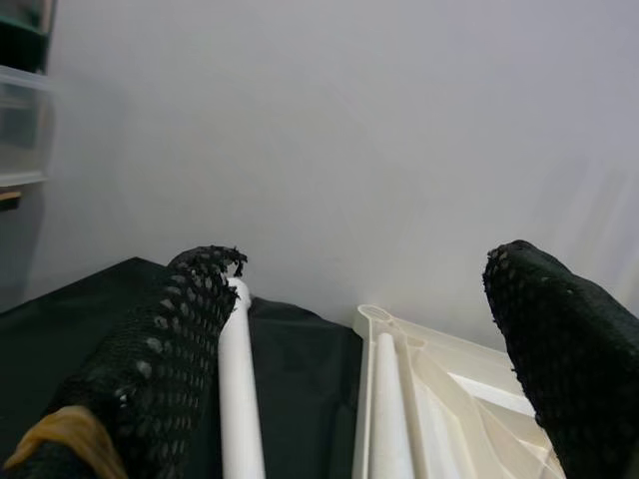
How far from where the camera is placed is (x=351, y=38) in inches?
21.80

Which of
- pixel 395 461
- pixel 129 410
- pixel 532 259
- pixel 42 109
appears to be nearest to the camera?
pixel 129 410

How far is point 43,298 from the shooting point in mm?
449

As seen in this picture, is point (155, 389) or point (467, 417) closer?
point (155, 389)

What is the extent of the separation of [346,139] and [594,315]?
0.54m

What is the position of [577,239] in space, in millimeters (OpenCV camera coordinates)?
(384, 8, 606)

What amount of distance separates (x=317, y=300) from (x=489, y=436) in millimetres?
294

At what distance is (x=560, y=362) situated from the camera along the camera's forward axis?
7.0cm

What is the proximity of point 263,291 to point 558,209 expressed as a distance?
457 mm

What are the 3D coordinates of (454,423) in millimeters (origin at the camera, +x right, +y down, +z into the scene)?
(138, 195, 417)

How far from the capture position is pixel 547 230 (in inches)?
23.79

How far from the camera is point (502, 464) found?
37.7 cm

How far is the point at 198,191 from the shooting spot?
59.2 centimetres

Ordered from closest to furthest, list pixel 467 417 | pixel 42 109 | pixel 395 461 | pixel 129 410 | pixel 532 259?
pixel 129 410 → pixel 532 259 → pixel 395 461 → pixel 467 417 → pixel 42 109

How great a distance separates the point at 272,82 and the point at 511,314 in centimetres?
54.2

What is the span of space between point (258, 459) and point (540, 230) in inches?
20.34

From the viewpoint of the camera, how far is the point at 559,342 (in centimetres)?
7.1

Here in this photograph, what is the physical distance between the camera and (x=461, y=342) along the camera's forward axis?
60.2 cm

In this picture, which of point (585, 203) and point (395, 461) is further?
point (585, 203)

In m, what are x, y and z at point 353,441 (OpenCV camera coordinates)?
(0.031, 0.190, 0.373)

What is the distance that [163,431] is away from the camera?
0.202 feet

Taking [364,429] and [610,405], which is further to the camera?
[364,429]

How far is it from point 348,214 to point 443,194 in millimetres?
142
